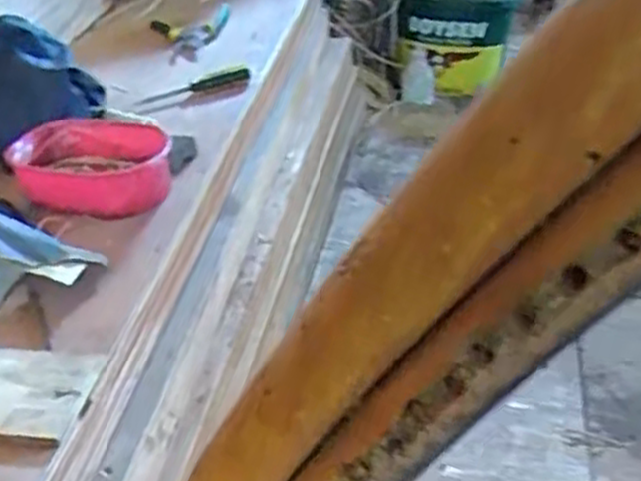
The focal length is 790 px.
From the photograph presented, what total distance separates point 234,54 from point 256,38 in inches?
1.66

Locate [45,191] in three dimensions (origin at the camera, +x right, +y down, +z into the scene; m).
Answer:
(-0.307, -0.054, 0.870)

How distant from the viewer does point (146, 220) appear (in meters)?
0.858

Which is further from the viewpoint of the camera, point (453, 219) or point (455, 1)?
point (455, 1)

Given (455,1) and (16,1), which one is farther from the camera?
(455,1)

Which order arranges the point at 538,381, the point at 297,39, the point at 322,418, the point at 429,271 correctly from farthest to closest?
the point at 297,39
the point at 538,381
the point at 322,418
the point at 429,271

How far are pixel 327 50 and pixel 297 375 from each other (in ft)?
4.711

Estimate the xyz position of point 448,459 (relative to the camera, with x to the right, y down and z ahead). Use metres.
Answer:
(0.150, 0.256, 0.930)

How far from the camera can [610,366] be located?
1067 millimetres

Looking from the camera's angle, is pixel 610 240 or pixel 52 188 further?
pixel 52 188

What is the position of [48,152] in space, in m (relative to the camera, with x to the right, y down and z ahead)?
(-0.327, -0.105, 0.937)

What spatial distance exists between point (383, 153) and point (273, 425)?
4.481ft

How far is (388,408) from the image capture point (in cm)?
19.7

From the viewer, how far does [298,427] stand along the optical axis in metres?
0.211

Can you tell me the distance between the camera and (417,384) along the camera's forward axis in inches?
7.50

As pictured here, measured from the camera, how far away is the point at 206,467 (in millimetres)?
235

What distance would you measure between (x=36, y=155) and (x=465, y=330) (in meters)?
0.851

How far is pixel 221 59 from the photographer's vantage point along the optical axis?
1196 mm

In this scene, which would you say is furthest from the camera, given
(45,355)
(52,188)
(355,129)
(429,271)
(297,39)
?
(355,129)

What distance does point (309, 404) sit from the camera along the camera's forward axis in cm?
20.5

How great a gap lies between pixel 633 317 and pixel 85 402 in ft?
2.666

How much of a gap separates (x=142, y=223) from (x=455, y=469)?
0.452 meters

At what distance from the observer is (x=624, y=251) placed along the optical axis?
0.153 meters
